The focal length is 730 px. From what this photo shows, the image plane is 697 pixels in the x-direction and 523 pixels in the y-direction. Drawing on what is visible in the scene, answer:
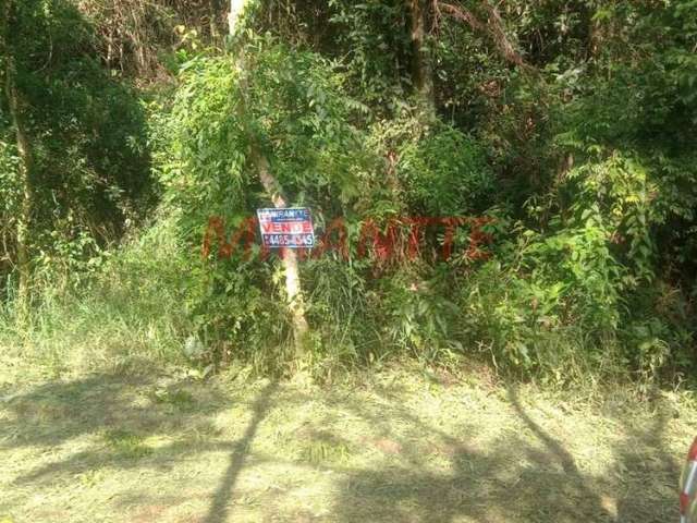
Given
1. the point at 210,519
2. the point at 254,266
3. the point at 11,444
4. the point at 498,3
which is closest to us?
the point at 210,519

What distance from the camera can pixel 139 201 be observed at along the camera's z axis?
7273 mm

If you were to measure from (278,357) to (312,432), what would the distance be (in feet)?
2.83

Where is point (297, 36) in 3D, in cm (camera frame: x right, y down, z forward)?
(-48, -212, 684)

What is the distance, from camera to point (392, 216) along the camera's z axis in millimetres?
5211

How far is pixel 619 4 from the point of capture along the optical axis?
5551 mm

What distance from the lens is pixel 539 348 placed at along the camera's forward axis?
4.79m

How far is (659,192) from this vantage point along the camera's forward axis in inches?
180

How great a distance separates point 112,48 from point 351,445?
5473 millimetres

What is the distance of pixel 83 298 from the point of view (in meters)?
6.22

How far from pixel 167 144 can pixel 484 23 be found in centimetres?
290

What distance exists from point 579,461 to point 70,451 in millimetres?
2817

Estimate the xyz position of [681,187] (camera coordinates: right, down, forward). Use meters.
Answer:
(2.13, -0.47, 4.65)

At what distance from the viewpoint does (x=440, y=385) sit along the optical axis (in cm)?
492

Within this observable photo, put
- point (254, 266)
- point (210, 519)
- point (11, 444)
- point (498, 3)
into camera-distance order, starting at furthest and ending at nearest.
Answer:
point (498, 3) > point (254, 266) > point (11, 444) > point (210, 519)

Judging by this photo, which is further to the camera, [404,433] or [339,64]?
[339,64]

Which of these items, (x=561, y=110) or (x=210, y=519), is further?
(x=561, y=110)

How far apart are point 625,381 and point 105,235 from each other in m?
4.86

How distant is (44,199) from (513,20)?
4.55 meters

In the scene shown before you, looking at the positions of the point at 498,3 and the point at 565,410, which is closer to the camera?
the point at 565,410

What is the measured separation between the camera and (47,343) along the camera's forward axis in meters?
5.52

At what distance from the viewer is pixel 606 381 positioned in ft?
15.8

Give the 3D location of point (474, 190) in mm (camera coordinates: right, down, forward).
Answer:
(994, -564, 5734)
